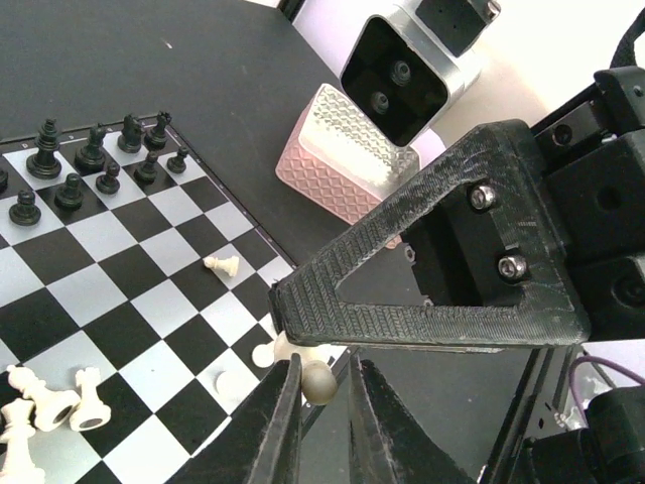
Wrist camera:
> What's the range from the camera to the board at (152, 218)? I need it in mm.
about 291 mm
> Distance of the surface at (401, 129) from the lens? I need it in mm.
about 160 mm
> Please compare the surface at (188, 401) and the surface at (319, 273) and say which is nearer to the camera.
the surface at (319, 273)
